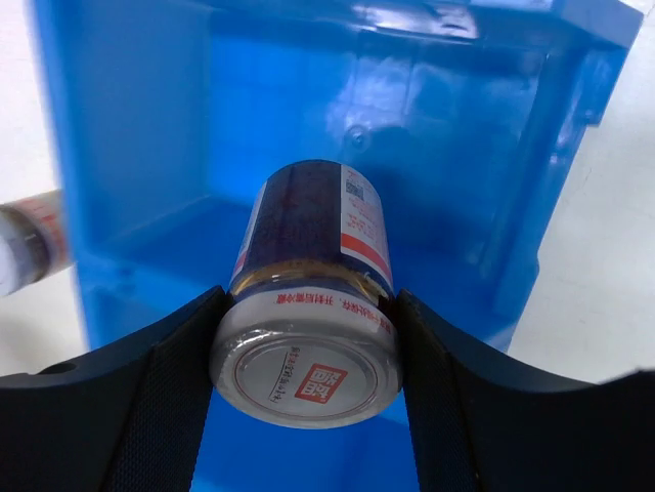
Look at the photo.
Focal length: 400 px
(1) Which is nearer to us in this shot, the spot at pixel <623, 413> or the spot at pixel <287, 458>?
Solution: the spot at pixel <623, 413>
(2) How far back from the lens is the spot at pixel <287, 329>?
Solution: 4.1 inches
(3) I want to know how far the spot at pixel <362, 237> is from the camera.
Solution: 5.5 inches
(4) I need the actual distance from the spot at pixel <287, 329> to the spot at pixel <352, 197>, not the on-screen one.
Solution: 2.7 inches
(5) At what distance from the camera does the spot at pixel <227, 310> appear?
Solution: 5.2 inches
